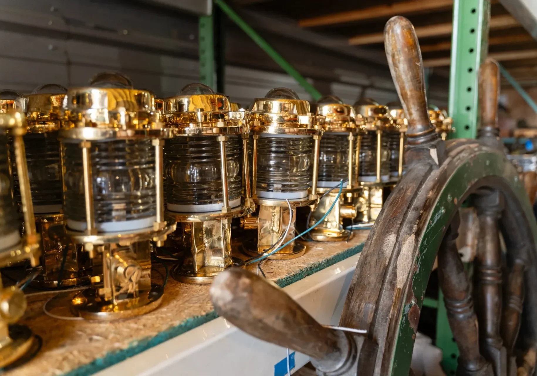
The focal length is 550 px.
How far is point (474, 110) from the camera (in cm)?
116.8
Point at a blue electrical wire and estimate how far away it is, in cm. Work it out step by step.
Pixel: (301, 234)
Opposite edges: (245, 264), (342, 190)
Span in the image = √((342 - 245)² + (264 - 190)²) = 122 px
Physical span ≈ 19.0 cm
Depth = focal length × physical span / span in the image = 550 × 19.0 / 122 = 85.7 cm
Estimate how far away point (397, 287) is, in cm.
71.4
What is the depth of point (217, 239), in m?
0.796
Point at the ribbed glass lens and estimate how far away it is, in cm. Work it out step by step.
Pixel: (112, 185)
Opposite edges: (64, 203), (154, 169)
Span in the image = √((154 - 64)² + (203 - 169)²) = 96 px
Physical span ≈ 11.7 cm
Depth = focal length × physical span / span in the image = 550 × 11.7 / 96 = 67.0 cm
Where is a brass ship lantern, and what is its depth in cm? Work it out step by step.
Pixel: (113, 194)
Opposite edges: (107, 73), (122, 316)
Span in the image = √((122 - 107)² + (316 - 73)²) = 243 px
Physical span ≈ 29.4 cm
Depth = focal length × physical span / span in the image = 550 × 29.4 / 243 = 66.5 cm
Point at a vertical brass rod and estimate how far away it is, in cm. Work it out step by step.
Pixel: (25, 185)
Opposite edges: (17, 129), (31, 236)
Span in the image = √((31 - 17)² + (236 - 129)²) = 108 px
Physical span ≈ 11.7 cm
Depth = focal length × physical span / span in the image = 550 × 11.7 / 108 = 59.6 cm
